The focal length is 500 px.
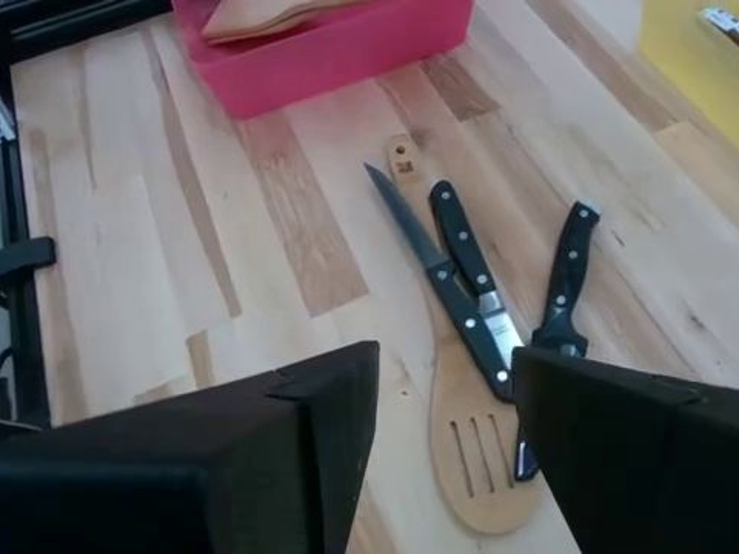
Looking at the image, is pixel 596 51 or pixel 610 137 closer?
pixel 610 137

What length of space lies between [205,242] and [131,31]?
295mm

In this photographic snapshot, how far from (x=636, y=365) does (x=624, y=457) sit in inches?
11.04

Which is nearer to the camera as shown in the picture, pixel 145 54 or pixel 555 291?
pixel 555 291

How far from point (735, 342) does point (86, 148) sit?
544mm

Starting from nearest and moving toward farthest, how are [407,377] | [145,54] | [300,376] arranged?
[300,376] → [407,377] → [145,54]

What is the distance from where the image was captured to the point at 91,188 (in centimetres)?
44.5

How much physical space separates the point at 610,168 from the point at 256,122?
30.6 centimetres

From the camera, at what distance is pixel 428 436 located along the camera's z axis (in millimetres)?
311

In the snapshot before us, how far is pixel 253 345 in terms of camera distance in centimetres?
35.6

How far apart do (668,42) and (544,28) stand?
0.376ft

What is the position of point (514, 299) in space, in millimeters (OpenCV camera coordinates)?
(102, 16, 345)

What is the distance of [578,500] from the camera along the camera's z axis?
8.2cm

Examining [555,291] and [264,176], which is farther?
[264,176]

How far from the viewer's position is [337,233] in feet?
1.281

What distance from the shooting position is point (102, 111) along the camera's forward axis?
490mm

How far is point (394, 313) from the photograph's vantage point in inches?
13.89

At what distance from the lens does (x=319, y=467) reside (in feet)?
0.222

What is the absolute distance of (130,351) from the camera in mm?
368

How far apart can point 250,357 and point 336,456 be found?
11.33 inches

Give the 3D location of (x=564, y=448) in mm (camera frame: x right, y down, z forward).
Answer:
(35, 31, 87)

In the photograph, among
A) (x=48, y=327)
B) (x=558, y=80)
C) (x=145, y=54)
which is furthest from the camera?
(x=145, y=54)

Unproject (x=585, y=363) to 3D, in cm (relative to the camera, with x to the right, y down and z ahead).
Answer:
(4.0, 1.6, 8.9)
